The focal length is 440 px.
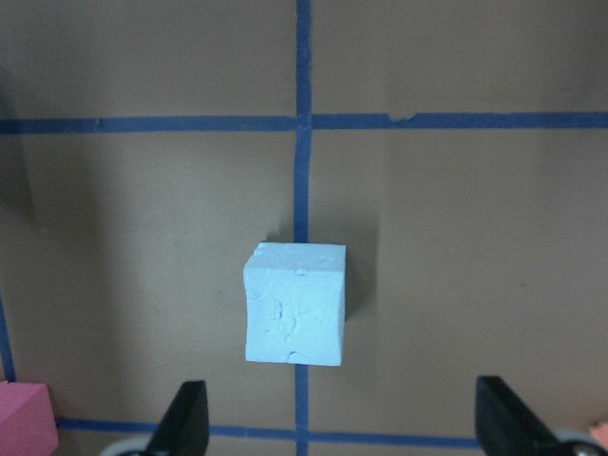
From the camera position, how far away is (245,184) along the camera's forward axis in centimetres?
29.6

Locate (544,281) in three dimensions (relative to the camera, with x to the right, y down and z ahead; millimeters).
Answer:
(159, 36, 294)

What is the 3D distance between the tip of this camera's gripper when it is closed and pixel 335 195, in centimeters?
15.5

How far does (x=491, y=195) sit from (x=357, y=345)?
13.8cm

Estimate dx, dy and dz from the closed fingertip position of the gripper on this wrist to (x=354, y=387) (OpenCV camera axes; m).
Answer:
(0.024, 0.060, 0.166)

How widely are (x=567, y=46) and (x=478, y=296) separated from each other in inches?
6.45

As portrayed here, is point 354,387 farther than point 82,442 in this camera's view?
No

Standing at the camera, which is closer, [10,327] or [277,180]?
[277,180]

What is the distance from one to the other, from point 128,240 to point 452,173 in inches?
8.90

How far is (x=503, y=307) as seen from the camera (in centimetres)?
30.1

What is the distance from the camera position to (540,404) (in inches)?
12.46

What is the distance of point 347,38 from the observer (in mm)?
268

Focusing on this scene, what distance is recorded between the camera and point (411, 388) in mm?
322

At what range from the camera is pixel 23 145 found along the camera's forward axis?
0.304 m

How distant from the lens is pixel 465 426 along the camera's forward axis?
0.326 meters

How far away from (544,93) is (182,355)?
0.995 ft

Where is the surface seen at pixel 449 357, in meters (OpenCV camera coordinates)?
(0.102, 0.092, 0.314)

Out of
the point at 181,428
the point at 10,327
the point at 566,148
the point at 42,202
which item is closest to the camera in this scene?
the point at 181,428

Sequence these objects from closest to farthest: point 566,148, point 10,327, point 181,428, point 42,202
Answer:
point 181,428, point 566,148, point 42,202, point 10,327

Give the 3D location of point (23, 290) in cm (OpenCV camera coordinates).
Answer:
(-21.3, 4.7, 33.1)

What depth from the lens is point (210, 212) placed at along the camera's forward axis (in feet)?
0.995

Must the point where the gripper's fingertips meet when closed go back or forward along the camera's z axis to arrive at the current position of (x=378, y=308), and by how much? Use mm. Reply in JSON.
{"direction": "forward", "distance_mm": 149}

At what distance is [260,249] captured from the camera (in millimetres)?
288

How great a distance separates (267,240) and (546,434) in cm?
21.7

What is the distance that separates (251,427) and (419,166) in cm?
23.3

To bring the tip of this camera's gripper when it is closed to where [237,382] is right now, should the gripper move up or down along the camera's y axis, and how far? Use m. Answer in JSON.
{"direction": "down", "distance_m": 0.059}

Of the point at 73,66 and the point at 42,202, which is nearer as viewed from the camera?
the point at 73,66
